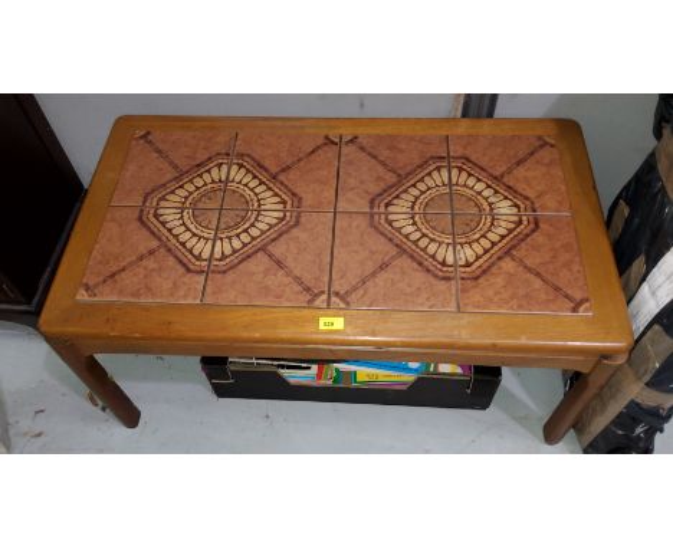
Along whichever side is longest, how long is the wooden table frame at x=363, y=328?
[A] 3.1 ft
[B] 9.4 ft
[C] 6.5 ft
[D] 4.5 ft
-> A
Compare the black plastic crate at x=411, y=394 with the teak coffee table at x=342, y=250 and say which is bigger.
[A] the black plastic crate
[B] the teak coffee table
-> B
Please tell me whether the teak coffee table at x=342, y=250 or the black plastic crate at x=411, y=394 is farther from the camera.
[A] the teak coffee table
[B] the black plastic crate
-> B
